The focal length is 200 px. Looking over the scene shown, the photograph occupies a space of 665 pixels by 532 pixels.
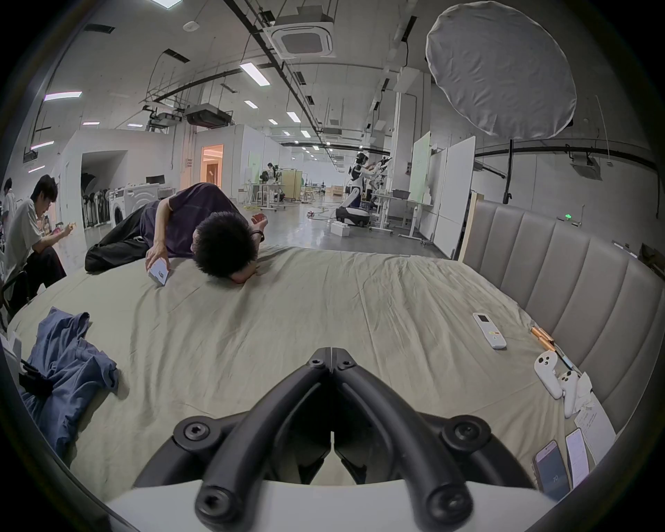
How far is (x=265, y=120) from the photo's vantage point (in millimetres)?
5828

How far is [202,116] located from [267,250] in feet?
22.736

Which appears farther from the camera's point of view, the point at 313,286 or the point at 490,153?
the point at 490,153

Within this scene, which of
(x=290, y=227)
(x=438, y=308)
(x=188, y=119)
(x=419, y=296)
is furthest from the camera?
(x=188, y=119)

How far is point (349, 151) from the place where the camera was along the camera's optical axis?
20.361 ft

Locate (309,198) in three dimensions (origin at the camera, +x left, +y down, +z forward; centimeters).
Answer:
(82.9, -236.0, 660.2)

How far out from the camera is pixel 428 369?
307 millimetres

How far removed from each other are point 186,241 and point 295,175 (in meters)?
6.448

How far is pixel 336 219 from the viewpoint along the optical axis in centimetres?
408.8

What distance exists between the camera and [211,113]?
4.247 metres

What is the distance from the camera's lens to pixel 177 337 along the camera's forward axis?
298 mm

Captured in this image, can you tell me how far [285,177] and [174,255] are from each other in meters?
6.482

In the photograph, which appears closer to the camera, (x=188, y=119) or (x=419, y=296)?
(x=419, y=296)

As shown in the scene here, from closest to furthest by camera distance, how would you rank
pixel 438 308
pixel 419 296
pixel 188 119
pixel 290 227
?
pixel 438 308 → pixel 419 296 → pixel 290 227 → pixel 188 119

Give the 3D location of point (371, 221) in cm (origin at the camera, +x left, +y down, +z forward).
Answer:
(-90.2, -102.9, 441.6)

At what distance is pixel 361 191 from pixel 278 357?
3.969 m

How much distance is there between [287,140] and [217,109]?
288.5 cm

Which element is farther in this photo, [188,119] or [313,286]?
[188,119]

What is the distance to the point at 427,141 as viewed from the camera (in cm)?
304.5

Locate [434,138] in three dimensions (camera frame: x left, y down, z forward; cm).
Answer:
(-315.9, -398.9, 475.5)

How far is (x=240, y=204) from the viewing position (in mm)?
5878

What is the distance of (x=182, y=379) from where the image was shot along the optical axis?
0.221 metres

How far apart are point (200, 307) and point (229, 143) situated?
24.506ft
